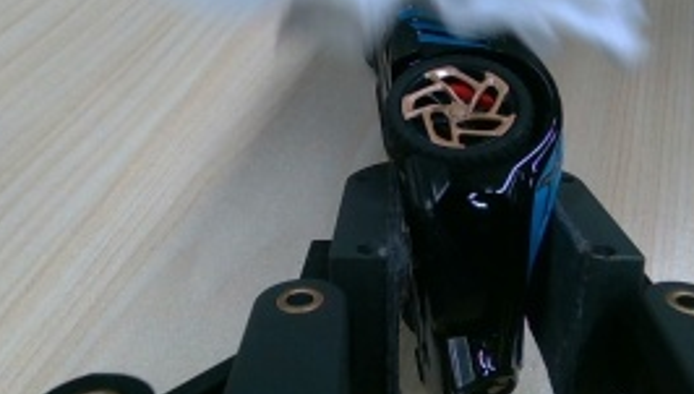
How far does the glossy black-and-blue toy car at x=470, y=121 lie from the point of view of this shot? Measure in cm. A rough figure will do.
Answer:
7
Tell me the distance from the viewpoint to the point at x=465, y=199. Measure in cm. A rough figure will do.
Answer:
7
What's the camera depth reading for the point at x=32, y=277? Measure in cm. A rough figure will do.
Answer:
15
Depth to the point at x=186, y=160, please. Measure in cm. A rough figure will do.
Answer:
17
